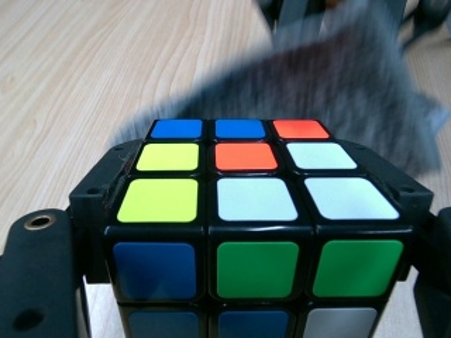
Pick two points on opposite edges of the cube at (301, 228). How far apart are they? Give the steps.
True size ≈ 6.4 cm
Edges: (104, 228), (413, 228)
Size in pixels = 413 − 104 = 309 px
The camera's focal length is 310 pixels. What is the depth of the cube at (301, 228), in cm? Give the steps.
Distance from the camera = focal length × true size ÷ size in pixels = 310 × 6.4 ÷ 309 = 6.4 cm
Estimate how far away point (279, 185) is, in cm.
7.4
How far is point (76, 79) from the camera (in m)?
0.305
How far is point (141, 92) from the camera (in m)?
0.278
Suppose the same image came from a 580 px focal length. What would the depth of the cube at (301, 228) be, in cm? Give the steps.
Distance from the camera = focal length × true size ÷ size in pixels = 580 × 6.4 ÷ 309 = 12.0 cm
